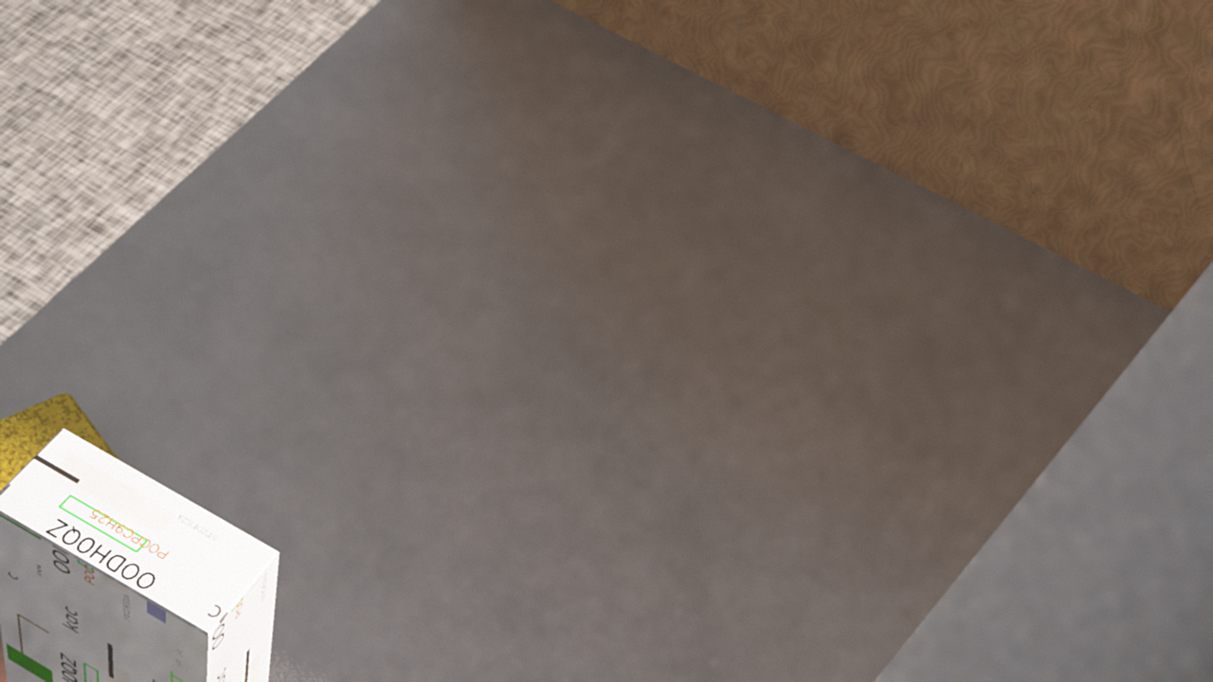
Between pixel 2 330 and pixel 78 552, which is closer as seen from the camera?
pixel 78 552

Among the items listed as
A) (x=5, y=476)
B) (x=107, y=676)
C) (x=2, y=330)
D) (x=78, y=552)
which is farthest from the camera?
(x=2, y=330)

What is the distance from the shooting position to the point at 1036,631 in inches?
12.37

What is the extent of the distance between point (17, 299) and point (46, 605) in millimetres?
1534

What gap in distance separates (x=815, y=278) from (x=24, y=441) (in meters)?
0.416

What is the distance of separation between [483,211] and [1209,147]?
1.227ft

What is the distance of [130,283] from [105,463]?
0.994ft

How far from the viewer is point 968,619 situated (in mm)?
337

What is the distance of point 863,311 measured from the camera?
0.988 meters

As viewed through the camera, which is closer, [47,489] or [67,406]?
[47,489]

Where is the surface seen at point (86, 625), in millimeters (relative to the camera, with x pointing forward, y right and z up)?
(627, -174, -95)

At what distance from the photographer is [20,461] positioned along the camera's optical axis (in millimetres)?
801

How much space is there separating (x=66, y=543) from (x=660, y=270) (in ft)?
1.449

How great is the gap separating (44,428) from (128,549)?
0.760 feet

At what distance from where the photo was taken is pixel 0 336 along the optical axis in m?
2.049

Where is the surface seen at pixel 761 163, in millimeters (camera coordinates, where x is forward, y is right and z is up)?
(1048, 87, 99)

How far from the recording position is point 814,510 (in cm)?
89.7

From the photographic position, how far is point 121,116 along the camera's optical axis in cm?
229.6

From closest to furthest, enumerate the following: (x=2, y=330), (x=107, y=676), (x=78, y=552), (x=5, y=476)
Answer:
(x=78, y=552) < (x=107, y=676) < (x=5, y=476) < (x=2, y=330)

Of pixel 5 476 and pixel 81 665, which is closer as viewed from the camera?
pixel 81 665

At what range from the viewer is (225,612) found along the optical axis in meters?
0.595

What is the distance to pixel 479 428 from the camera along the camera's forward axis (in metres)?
0.892

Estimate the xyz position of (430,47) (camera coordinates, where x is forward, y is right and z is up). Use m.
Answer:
(1.060, -0.099, 0.166)
